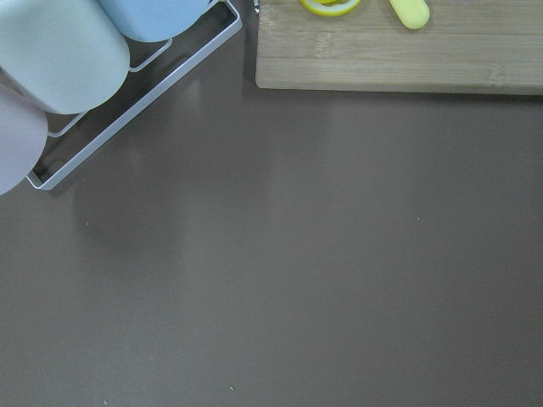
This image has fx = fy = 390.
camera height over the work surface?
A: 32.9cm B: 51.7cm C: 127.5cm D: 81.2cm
A
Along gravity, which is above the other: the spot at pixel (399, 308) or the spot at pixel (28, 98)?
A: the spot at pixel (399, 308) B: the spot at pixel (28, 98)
B
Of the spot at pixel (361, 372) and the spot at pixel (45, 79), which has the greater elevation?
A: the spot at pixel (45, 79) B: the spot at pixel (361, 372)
A
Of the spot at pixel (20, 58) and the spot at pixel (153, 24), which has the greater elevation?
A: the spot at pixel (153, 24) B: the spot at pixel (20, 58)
B
